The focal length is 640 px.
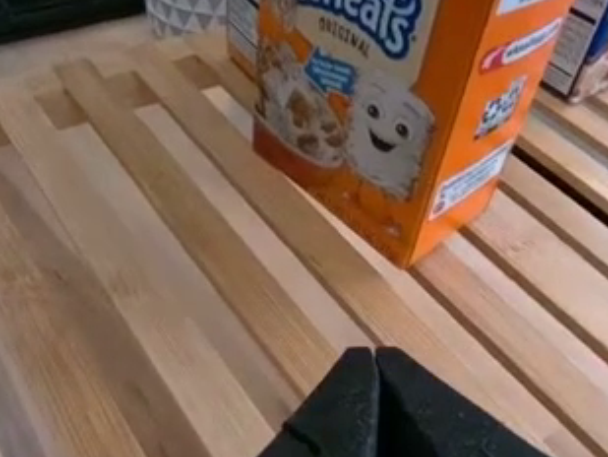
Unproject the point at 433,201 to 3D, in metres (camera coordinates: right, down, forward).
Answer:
(0.036, -0.007, 0.178)

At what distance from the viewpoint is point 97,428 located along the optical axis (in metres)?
0.147

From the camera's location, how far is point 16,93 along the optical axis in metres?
0.235

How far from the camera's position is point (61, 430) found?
0.146 meters

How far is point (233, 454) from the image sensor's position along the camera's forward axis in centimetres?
14.5

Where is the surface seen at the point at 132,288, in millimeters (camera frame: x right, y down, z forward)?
(-47, 17, 177)

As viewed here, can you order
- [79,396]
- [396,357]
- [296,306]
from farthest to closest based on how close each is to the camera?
1. [296,306]
2. [79,396]
3. [396,357]

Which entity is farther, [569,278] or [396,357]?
[569,278]

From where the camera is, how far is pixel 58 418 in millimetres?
148

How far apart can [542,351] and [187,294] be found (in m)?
0.101

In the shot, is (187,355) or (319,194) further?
(319,194)

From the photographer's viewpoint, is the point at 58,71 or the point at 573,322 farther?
the point at 58,71

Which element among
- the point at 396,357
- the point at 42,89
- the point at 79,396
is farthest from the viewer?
the point at 42,89

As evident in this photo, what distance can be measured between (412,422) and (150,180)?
0.153m

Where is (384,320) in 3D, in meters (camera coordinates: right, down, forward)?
(0.023, 0.026, 0.177)

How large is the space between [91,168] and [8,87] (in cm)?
5.4

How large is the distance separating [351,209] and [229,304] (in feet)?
0.162

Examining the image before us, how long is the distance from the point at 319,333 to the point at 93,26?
1.718 ft

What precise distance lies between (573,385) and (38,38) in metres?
0.558

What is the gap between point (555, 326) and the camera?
0.186 meters

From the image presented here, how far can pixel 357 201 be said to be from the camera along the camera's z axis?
19.6 cm

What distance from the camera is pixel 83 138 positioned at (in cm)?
22.2

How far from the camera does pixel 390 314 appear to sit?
0.179 meters
